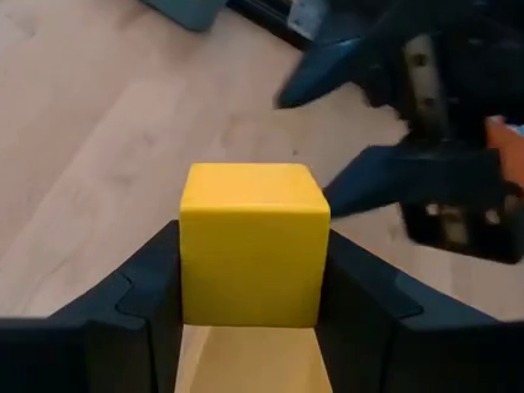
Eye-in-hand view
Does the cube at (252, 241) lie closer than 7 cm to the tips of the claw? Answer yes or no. Yes
